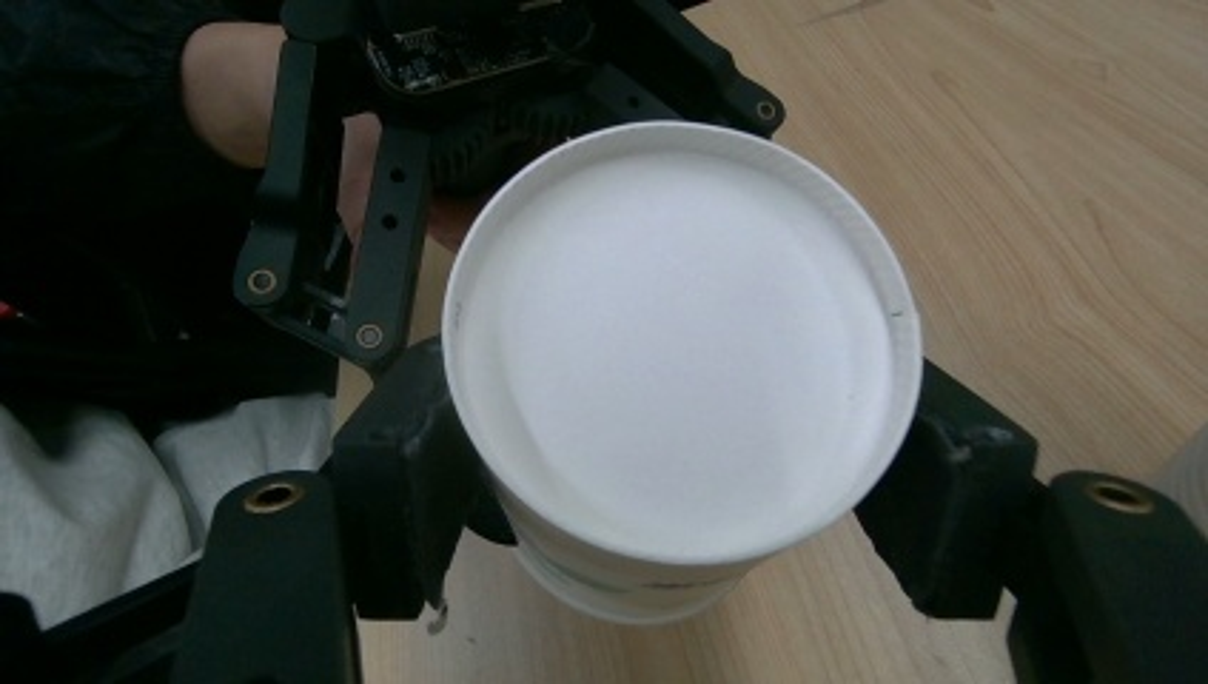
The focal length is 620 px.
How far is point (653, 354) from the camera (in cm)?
7.8
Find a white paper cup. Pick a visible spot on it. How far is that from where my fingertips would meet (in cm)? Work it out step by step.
Where the fingertips would meet: at (651, 377), depth ≈ 11.2 cm
White paper cup: at (685, 349), depth ≈ 7.8 cm
Ahead = object depth − fingertip depth = 7.8 − 11.2 = -3.4 cm
Right of the fingertips ≈ 0.2 cm
Down from the fingertips ≈ -0.6 cm
Total distance = √(ahead² + right² + down²) = √((-3.4)² + 0.2² + (-0.6)²) = 3.5 cm
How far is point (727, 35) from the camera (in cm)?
40.0
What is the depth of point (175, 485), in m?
0.282
